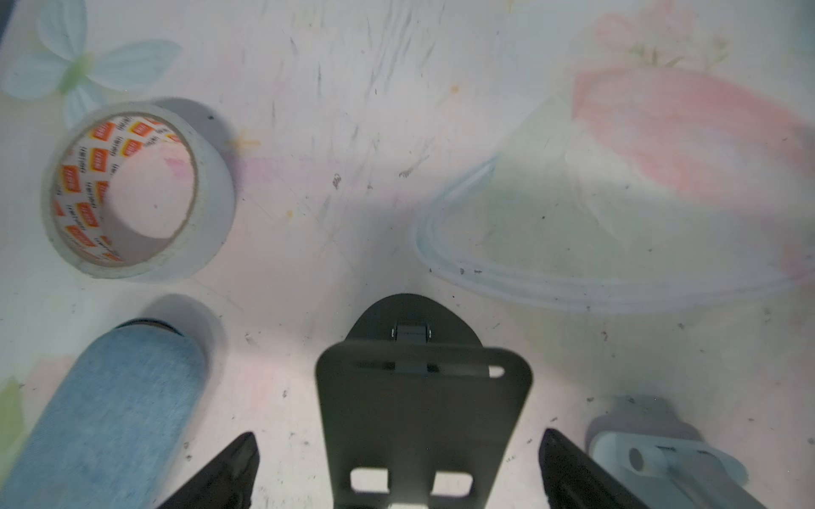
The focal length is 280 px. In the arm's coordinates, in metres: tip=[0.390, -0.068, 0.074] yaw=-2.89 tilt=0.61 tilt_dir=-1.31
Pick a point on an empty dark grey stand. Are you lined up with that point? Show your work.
Empty dark grey stand: at (419, 397)
Where the gripper would land if lowered vertically: (393, 444)
Offset right in the picture ≈ 0.007 m
Offset up in the picture ≈ 0.018 m
Picture right, in the arm's axes = (cos(yaw), sin(yaw)) = (cos(-2.89), sin(-2.89)) = (-0.969, -0.249)
Picture up, in the arm's axes = (-sin(yaw), cos(yaw)) = (0.249, -0.969)
Move = offset right × picture right + offset up × picture up = 0.007 × (-0.969, -0.249) + 0.018 × (0.249, -0.969) = (-0.002, -0.019) m
New position = tip + move = (0.390, -0.068) + (-0.002, -0.019) = (0.388, -0.087) m
Length of the move = √((-0.002)² + (-0.019)²) = 0.019 m
Lined up (within 0.02 m)? 0.019 < 0.02, so yes
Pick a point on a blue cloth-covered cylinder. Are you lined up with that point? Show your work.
Blue cloth-covered cylinder: at (105, 418)
Where the gripper would land if lowered vertically: (393, 444)
Offset right in the picture ≈ -0.135 m
Offset up in the picture ≈ -0.003 m
Picture right, in the arm's axes = (cos(yaw), sin(yaw)) = (cos(-2.89), sin(-2.89)) = (-0.969, -0.249)
Picture up, in the arm's axes = (-sin(yaw), cos(yaw)) = (0.249, -0.969)
Move = offset right × picture right + offset up × picture up = -0.135 × (-0.969, -0.249) + (-0.003) × (0.249, -0.969) = (0.130, 0.037) m
New position = tip + move = (0.390, -0.068) + (0.130, 0.037) = (0.520, -0.031) m
Length of the move = √(0.130² + 0.037²) = 0.135 m
Lined up (within 0.02 m)? 0.135 ≥ 0.02, so no
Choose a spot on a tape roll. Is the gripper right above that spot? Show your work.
Tape roll: at (136, 190)
Where the gripper would land if lowered vertically: (393, 444)
Offset right in the picture ≈ -0.161 m
Offset up in the picture ≈ 0.115 m
Picture right, in the arm's axes = (cos(yaw), sin(yaw)) = (cos(-2.89), sin(-2.89)) = (-0.969, -0.249)
Picture up, in the arm's axes = (-sin(yaw), cos(yaw)) = (0.249, -0.969)
Move = offset right × picture right + offset up × picture up = -0.161 × (-0.969, -0.249) + 0.115 × (0.249, -0.969) = (0.185, -0.071) m
New position = tip + move = (0.390, -0.068) + (0.185, -0.071) = (0.575, -0.139) m
Length of the move = √(0.185² + (-0.071)²) = 0.198 m
Lined up (within 0.02 m)? 0.198 ≥ 0.02, so no
